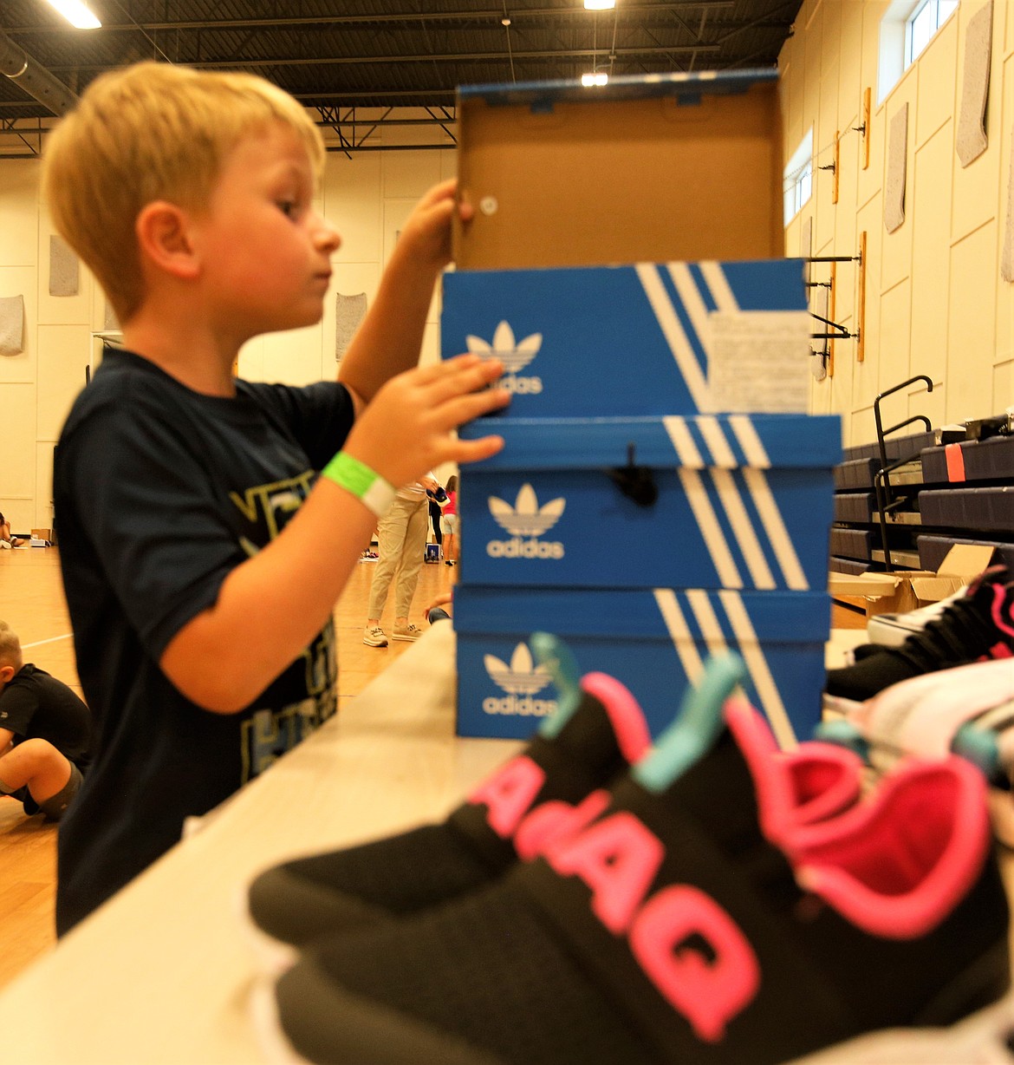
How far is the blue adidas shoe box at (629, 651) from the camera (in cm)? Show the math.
Edge pixels: (456, 660), (823, 670)
True size ≈ 29.9 cm
Size in pixels = √((823 − 456)² + (670 − 660)²) = 367 px
Focal length ≈ 840 px
Depth = focal length × true size / size in pixels = 840 × 29.9 / 367 = 68.4 cm
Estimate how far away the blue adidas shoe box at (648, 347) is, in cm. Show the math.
Edge pixels: (442, 340), (810, 336)
True size ≈ 29.8 cm
Size in pixels = √((810 − 442)² + (340 − 336)²) = 368 px
Depth = focal length × true size / size in pixels = 840 × 29.8 / 368 = 68.0 cm
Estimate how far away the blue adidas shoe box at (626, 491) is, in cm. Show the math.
Edge pixels: (460, 501), (831, 501)
True size ≈ 29.6 cm
Size in pixels = 831 − 460 = 371 px
Depth = focal length × true size / size in pixels = 840 × 29.6 / 371 = 67.0 cm
